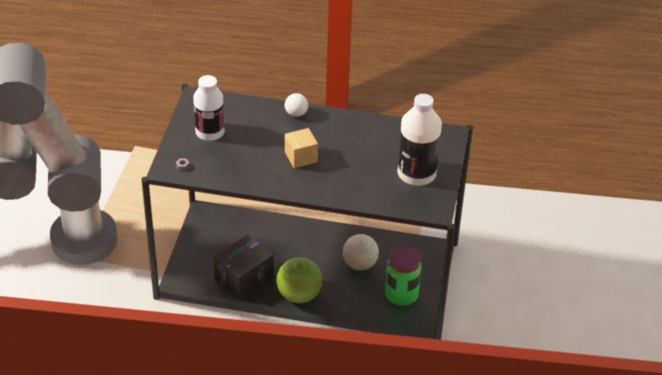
depth to the ball near (296, 105) ... 2.36 metres
closest to lens, the bottle near (208, 109) or point (250, 83) ... the bottle near (208, 109)
depth order point (343, 218) vs point (187, 351) - farther ... point (343, 218)
point (315, 205) depth ... 2.23 metres
